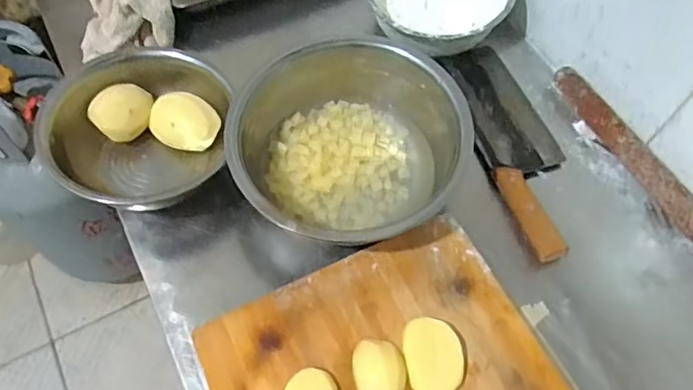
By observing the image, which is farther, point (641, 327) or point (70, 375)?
point (70, 375)

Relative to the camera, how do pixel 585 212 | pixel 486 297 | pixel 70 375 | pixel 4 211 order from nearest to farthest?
pixel 486 297, pixel 585 212, pixel 4 211, pixel 70 375

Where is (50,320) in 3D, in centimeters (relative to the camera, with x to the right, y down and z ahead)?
(-74.1, 31.5, 137.3)

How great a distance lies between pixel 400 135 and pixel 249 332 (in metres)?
0.30

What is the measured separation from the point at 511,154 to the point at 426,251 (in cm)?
17.8

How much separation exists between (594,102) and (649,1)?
0.441ft

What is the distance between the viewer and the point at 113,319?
4.440ft

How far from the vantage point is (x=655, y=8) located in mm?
591

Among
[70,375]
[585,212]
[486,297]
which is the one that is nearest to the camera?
[486,297]

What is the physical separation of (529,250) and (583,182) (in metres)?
0.12

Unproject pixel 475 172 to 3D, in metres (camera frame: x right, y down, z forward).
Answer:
(0.159, -0.028, 0.675)

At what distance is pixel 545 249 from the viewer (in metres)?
0.61

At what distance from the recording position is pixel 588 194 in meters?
0.66

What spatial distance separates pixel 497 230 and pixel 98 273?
0.89m

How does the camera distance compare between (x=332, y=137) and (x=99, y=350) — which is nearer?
(x=332, y=137)

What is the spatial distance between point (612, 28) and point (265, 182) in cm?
45.0

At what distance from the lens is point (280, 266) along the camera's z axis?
0.64m

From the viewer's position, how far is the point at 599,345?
0.59 meters

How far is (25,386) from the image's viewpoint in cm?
130.2

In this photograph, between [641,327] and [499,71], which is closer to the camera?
[641,327]

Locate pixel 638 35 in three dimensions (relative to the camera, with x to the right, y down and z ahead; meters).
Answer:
(0.331, -0.181, 0.621)

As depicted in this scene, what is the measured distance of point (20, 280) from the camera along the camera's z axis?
4.620 feet

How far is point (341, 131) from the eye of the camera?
68.8cm
